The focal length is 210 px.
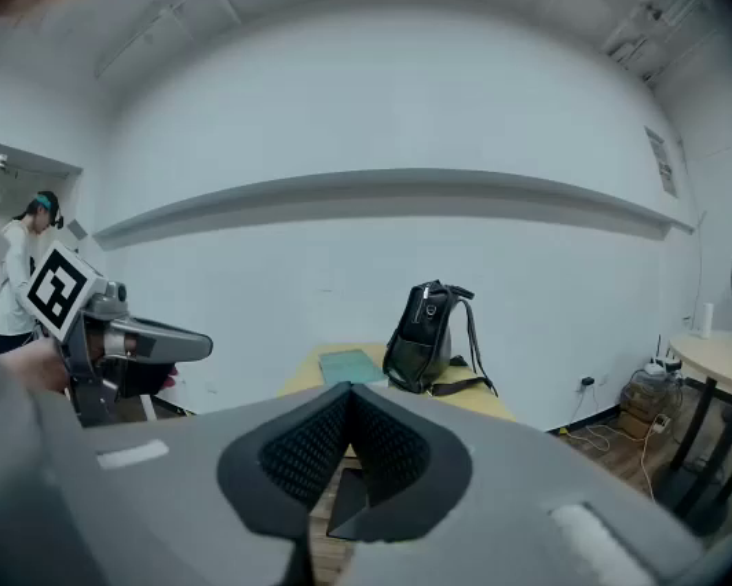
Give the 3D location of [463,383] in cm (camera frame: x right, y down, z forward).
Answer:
(27.8, 25.6, 54.4)

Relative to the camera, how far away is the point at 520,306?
0.869 metres

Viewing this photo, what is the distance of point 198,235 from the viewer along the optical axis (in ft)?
3.117

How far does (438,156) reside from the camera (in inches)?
27.35

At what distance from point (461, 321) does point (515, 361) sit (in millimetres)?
382

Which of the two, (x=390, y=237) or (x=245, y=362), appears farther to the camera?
(x=245, y=362)

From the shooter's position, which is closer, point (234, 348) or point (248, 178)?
point (248, 178)

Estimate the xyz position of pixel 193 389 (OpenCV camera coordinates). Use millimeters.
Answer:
(-1137, 665, 1053)

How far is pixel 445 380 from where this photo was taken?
581mm

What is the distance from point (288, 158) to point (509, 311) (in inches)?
46.67

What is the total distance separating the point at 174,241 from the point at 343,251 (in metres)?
1.098

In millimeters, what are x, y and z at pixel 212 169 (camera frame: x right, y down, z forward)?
(-719, -584, 739)

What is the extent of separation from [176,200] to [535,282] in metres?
1.836

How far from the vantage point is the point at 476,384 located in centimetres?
55.6

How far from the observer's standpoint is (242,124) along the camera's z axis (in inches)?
27.95

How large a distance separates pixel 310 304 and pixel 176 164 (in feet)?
3.551

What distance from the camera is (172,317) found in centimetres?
101.6

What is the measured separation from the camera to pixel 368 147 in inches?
27.69

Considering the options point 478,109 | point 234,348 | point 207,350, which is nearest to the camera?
point 207,350

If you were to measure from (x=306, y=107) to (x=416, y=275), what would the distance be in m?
0.893

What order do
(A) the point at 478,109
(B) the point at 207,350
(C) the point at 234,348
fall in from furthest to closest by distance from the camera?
(C) the point at 234,348 > (A) the point at 478,109 > (B) the point at 207,350

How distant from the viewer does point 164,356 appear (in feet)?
0.455
